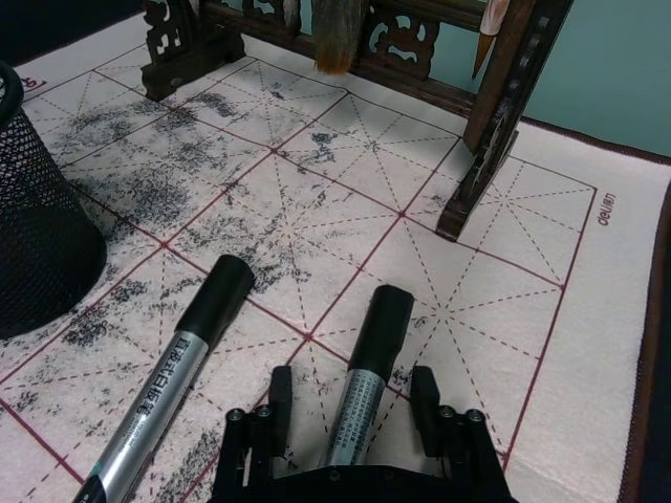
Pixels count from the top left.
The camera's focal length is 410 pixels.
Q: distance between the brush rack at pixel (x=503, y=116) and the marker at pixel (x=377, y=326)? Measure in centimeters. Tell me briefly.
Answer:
Around 12.6 cm.
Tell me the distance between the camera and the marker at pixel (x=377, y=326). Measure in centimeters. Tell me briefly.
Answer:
Maybe 18.8 cm.
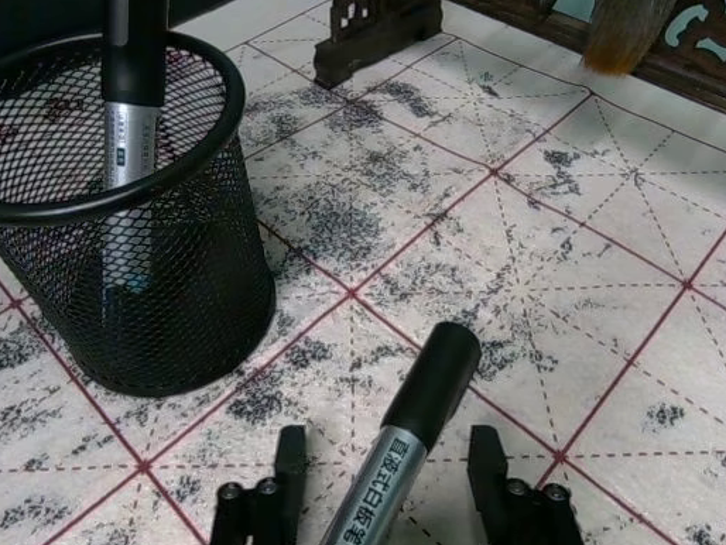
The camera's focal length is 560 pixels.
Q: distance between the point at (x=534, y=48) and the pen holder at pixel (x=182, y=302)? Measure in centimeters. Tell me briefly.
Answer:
Around 29.1 cm.
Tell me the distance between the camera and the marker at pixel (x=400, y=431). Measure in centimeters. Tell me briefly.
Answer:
Maybe 17.9 cm.
